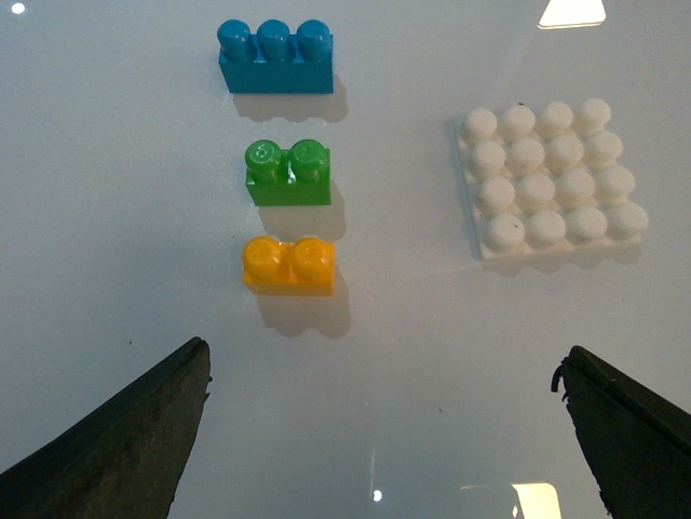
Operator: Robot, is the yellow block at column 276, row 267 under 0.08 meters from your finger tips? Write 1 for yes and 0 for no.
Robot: 0
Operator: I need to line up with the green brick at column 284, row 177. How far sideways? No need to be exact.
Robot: Probably 0.05 meters left.
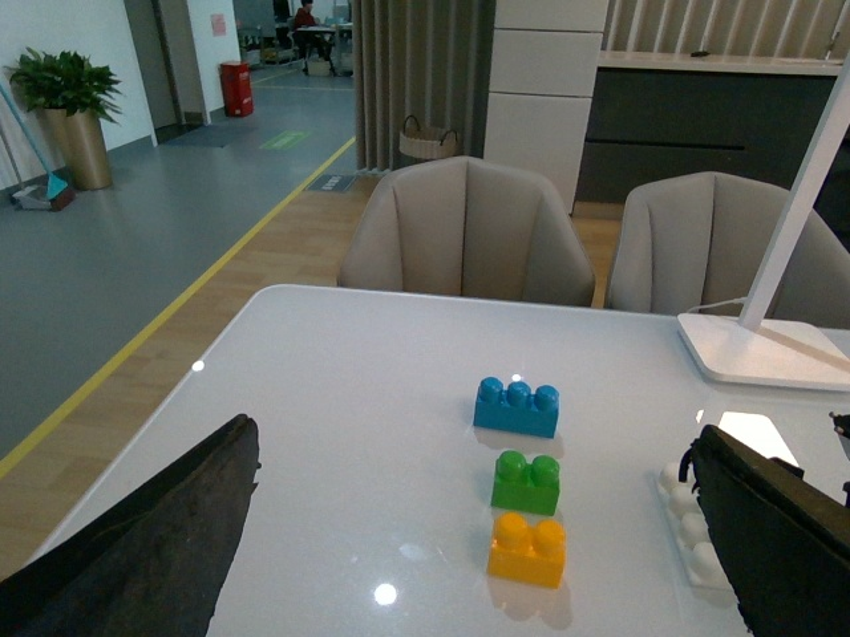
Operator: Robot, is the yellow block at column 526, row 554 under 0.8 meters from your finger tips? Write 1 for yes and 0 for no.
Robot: 1
